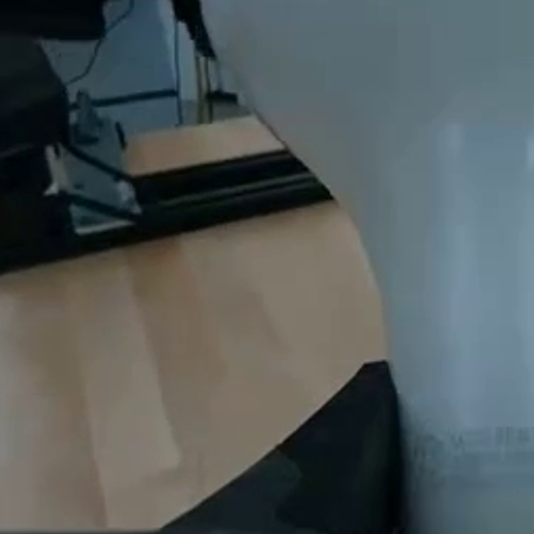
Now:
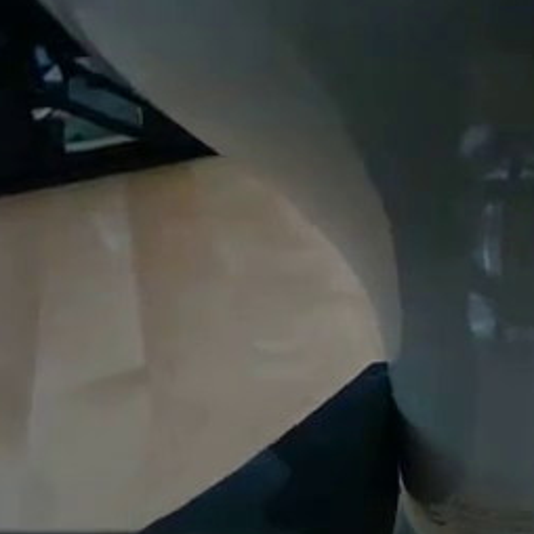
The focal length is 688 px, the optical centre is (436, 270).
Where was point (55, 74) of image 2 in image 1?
[59, 168]
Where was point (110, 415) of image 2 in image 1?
[163, 502]
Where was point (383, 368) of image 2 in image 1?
on the gripper
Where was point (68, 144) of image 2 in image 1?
[78, 227]
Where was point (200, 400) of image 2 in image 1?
hidden
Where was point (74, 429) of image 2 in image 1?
[140, 514]
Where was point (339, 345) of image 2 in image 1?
hidden
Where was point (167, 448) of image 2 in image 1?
out of view
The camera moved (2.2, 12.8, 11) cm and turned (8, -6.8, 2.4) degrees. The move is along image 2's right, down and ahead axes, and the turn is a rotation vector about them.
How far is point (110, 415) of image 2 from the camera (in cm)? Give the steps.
Same point in image 1: (163, 502)
Lens distortion: small
Without the rotation = (163, 502) rotated by (-8, 6.8, -2.4) degrees = (253, 613)
Disparity in y = 613 − 415 = 198 px
Pixels from centre = 613 − 270 = 343 px
Depth = (focal length × move down − pixels from centre × move ahead) / disparity = (688 × 12.8 − 343 × 11) / 198 = (8806.4 − 3773) / 198 = 5033.4 / 198 = 25.4 cm
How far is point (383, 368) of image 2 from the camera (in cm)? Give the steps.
Same point in image 1: it moves with the camera, so can't triangulate
Depth ≈ 10.2 cm
